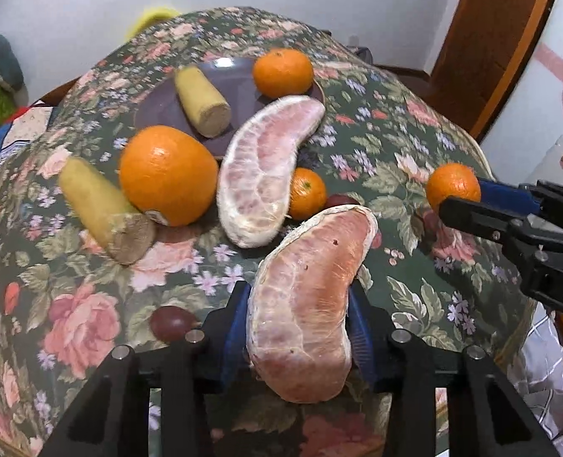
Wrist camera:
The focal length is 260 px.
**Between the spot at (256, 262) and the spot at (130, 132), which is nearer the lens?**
The spot at (256, 262) sits closer.

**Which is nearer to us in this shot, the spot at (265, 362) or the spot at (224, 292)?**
The spot at (265, 362) is nearer.

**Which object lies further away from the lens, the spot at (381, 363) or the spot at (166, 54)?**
the spot at (166, 54)

